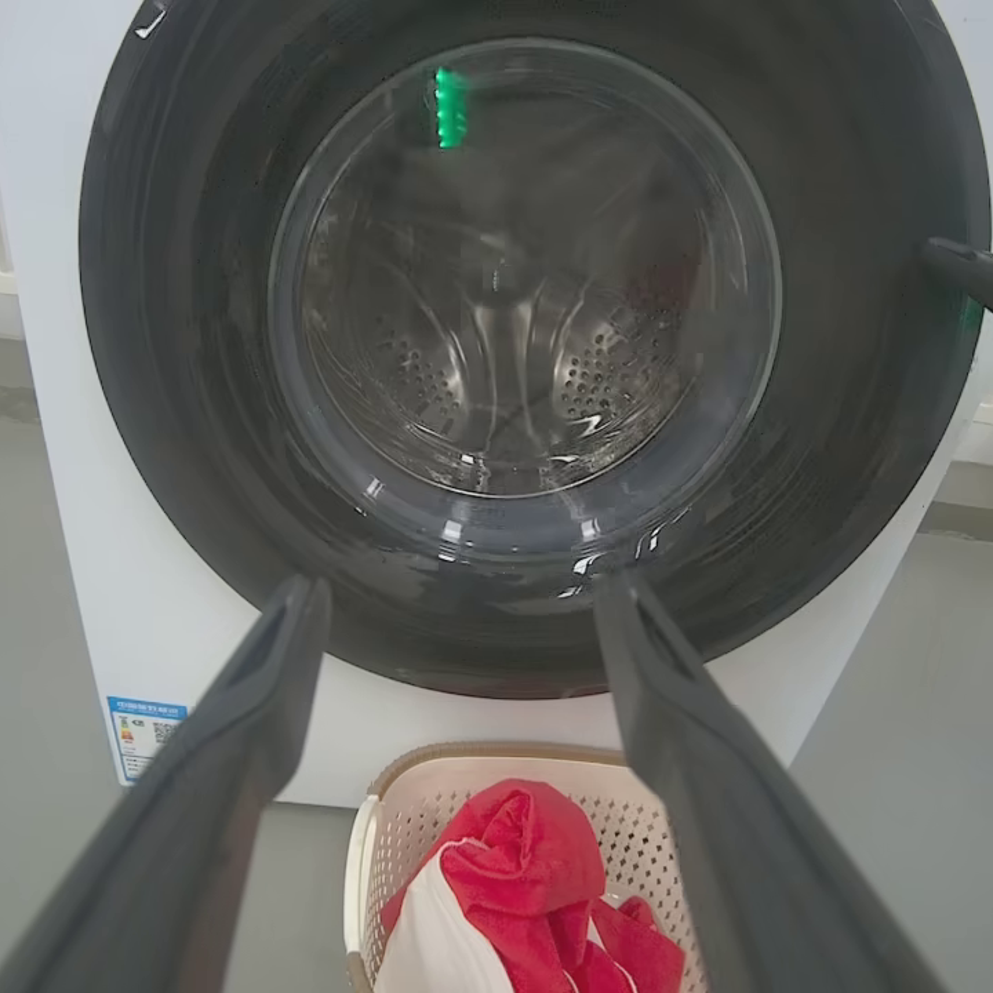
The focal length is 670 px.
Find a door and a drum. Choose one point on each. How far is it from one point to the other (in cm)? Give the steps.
Door: pixel (184, 344), depth ~ 38.4 cm
Drum: pixel (515, 359), depth ~ 45.5 cm
Gap across the image ~ 19.7 cm
Depth gap = 45.5 - 38.4 = 7.1 cm
Distance = sqrt(gap across the image**2 + depth gap**2) = sqrt(19.7**2 + 7.1**2) = 20.9 cm
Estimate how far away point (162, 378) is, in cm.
38.7
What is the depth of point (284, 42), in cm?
30.8
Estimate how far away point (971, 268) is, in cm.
30.1
